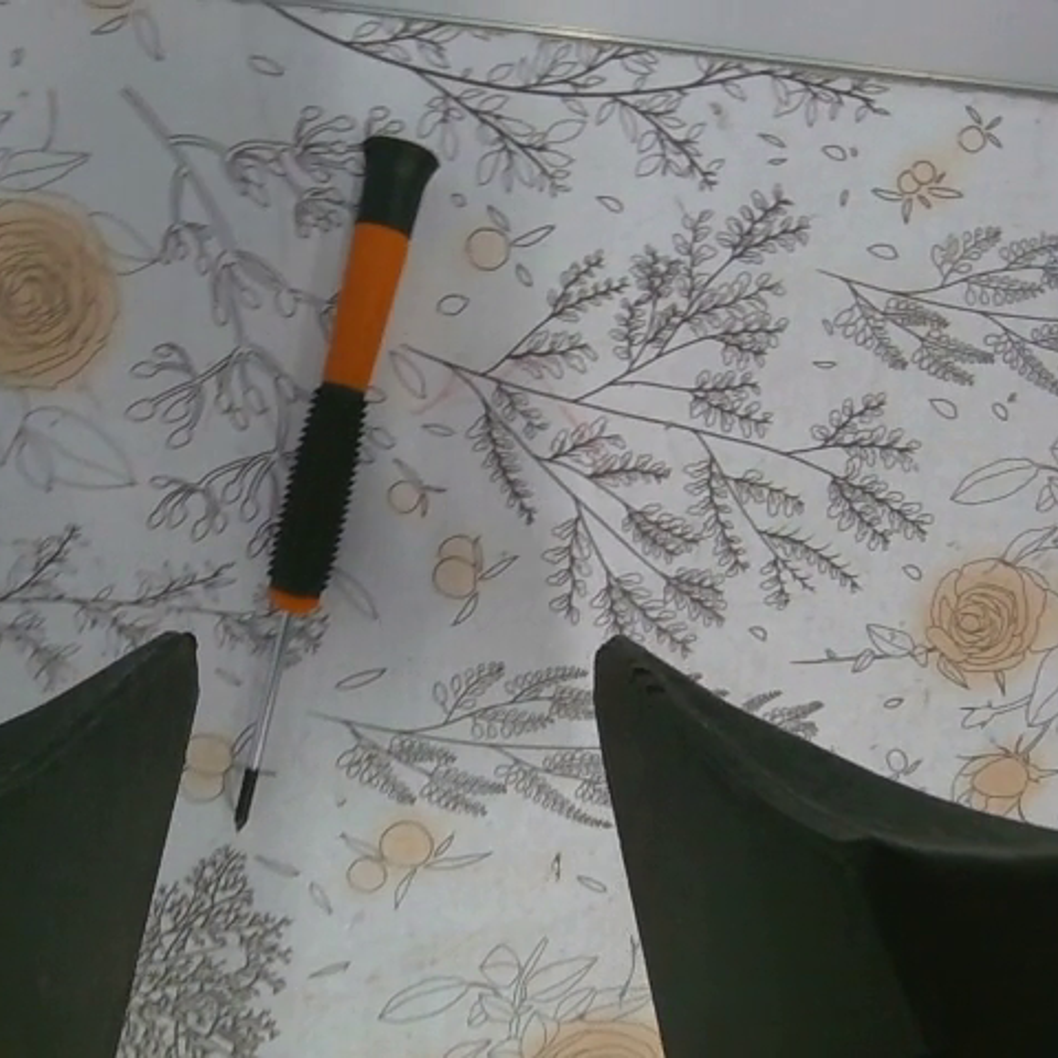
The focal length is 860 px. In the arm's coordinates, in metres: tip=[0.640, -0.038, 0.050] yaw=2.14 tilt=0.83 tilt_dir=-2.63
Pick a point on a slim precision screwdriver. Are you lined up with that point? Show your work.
Slim precision screwdriver: pixel (400, 166)
Spot straight below the gripper: (384, 621)
Offset right in the picture ~ 0.002 m
Offset up in the picture ~ 0.090 m
Picture right, in the arm's axes = (cos(yaw), sin(yaw)) = (cos(2.14), sin(2.14)) = (-0.539, 0.842)
Picture up, in the arm's axes = (-sin(yaw), cos(yaw)) = (-0.842, -0.539)
Move = offset right * picture right + offset up * picture up = 0.002 * (-0.539, 0.842) + 0.090 * (-0.842, -0.539) = (-0.077, -0.047) m
Target = tip + move = (0.640, -0.038) + (-0.077, -0.047) = (0.563, -0.085) m
Length of the move = sqrt((-0.077)**2 + (-0.047)**2) = 0.090 m
Lined up (within 0.02 m)? 0.090 >= 0.02, so no
